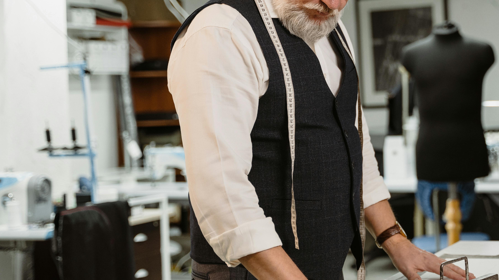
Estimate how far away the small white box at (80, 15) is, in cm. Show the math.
Edge pixels: (67, 16), (96, 17)
Physical size ≈ 23.4 cm
Apparent size = √((96 − 67)² + (17 − 16)²) = 29 px
Focal length ≈ 790 px
Depth = focal length × physical size ÷ apparent size = 790 × 23.4 ÷ 29 = 637.4 cm
